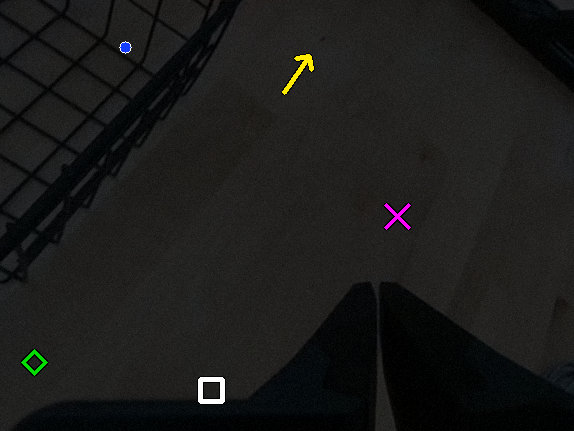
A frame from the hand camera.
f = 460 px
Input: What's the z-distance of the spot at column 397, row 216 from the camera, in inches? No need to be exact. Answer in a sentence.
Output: It's about 14 inches away.
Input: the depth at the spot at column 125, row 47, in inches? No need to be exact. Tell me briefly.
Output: Approximately 13 inches.
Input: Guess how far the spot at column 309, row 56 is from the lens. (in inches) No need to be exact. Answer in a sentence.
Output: The spot at column 309, row 56 sits about 15 inches away.
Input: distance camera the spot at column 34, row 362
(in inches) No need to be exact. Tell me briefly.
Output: Around 10 inches.
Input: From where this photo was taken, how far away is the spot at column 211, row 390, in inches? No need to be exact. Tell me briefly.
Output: Depth: 10 inches.
